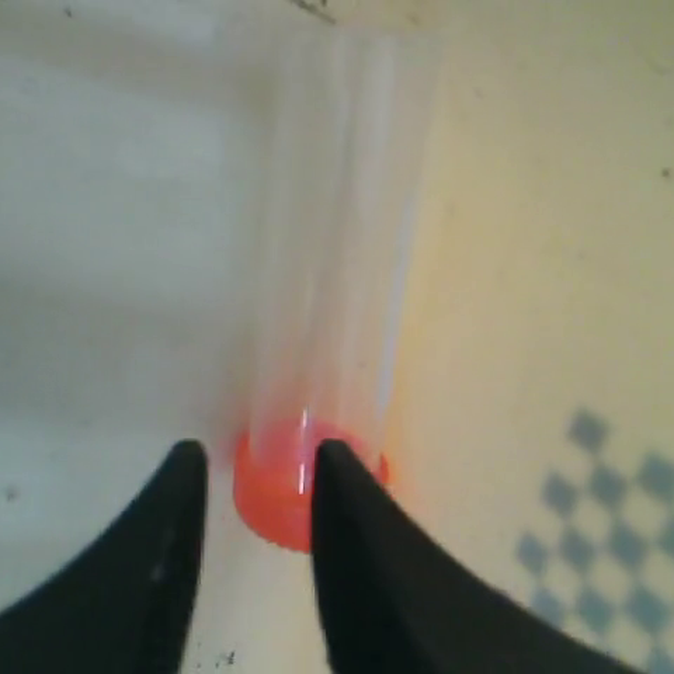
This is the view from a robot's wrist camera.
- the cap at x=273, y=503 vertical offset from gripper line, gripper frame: down by 1.9 cm
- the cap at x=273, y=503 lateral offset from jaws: right by 0.2 cm
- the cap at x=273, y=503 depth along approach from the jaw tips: 2.3 cm
